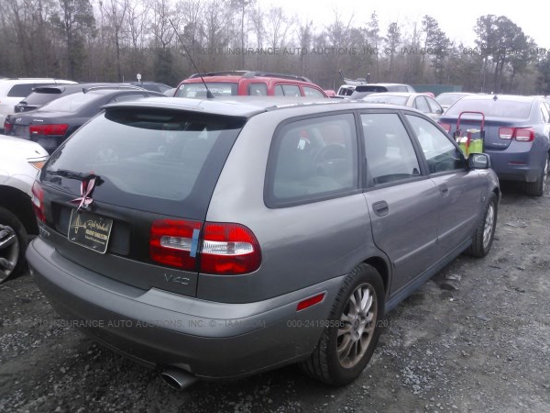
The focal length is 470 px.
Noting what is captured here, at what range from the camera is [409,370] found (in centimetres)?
300

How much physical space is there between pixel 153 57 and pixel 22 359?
109 feet

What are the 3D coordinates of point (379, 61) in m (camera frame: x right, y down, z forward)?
(11.44, -15.96, 51.37)

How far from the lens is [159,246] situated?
7.15 ft

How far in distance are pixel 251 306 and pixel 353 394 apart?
42.6 inches

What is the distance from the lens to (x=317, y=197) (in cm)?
252

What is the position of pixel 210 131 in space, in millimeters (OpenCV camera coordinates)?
(-327, -379, 2376)

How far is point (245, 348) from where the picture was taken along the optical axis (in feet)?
7.00

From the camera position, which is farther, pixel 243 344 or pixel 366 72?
pixel 366 72

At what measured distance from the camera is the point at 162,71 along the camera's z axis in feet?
108

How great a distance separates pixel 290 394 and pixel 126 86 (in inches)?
329

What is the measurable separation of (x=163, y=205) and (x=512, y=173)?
6.64 meters

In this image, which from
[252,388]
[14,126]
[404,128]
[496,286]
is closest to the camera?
[252,388]

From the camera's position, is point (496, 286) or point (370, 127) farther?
point (496, 286)

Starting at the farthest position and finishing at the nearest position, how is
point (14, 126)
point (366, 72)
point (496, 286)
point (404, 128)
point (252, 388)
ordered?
point (366, 72)
point (14, 126)
point (496, 286)
point (404, 128)
point (252, 388)

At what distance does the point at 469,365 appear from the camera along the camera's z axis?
3064mm

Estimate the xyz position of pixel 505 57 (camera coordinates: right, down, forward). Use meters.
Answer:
(22.62, -14.61, 45.72)

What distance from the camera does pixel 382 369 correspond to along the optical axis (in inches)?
119

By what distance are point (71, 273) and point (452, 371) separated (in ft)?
7.89

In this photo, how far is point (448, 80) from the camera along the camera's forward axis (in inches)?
2043

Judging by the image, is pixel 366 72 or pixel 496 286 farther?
pixel 366 72

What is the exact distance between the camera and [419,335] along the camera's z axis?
3.45m

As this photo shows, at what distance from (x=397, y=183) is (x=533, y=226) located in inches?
167
